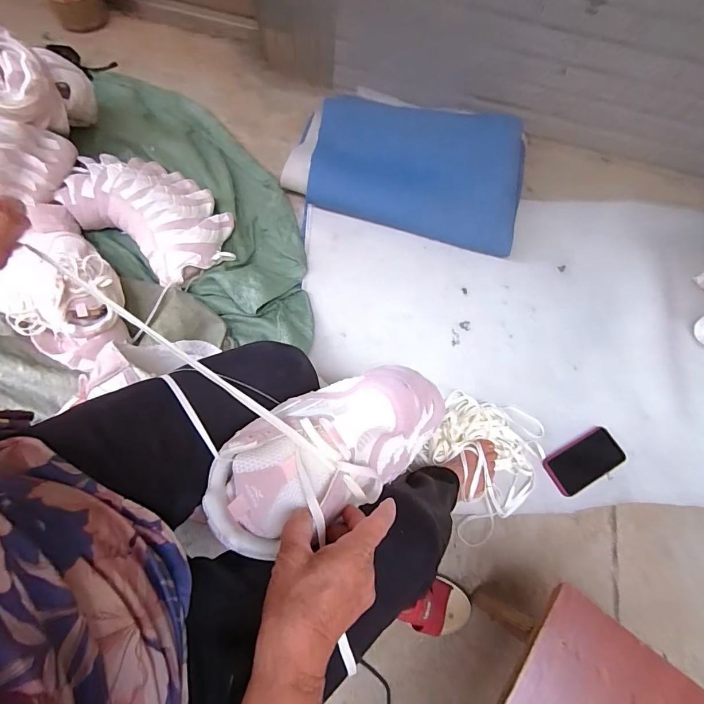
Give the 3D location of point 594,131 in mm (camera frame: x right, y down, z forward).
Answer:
(683, -621, 1111)

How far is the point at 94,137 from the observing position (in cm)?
105.3

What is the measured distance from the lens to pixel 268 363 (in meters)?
0.440

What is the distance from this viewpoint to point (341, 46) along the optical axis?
110.3cm

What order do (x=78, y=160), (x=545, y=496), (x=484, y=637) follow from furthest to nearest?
(x=78, y=160)
(x=545, y=496)
(x=484, y=637)

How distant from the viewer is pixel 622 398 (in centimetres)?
87.0

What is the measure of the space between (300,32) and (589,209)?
38.34 inches

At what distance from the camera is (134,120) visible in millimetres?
1059

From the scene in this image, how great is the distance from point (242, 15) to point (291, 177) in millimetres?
726

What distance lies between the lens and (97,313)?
76.0cm

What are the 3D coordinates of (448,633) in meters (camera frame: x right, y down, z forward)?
(0.164, 0.477, 0.669)

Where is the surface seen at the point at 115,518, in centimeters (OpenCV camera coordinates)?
(-19.8, 13.9, 33.0)

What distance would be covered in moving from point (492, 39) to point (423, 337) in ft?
2.521

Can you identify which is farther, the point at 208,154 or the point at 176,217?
the point at 208,154

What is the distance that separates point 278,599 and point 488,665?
2.027 feet

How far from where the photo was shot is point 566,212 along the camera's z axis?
3.521 ft

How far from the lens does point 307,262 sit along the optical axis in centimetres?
93.7

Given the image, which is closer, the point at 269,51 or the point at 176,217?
the point at 176,217

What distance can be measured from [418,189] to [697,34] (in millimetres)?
653

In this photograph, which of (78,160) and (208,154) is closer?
(78,160)

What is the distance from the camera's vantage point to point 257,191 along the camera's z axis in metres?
1.008

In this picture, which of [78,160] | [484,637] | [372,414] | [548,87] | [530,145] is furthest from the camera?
[530,145]

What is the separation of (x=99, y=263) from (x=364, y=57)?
0.906 meters
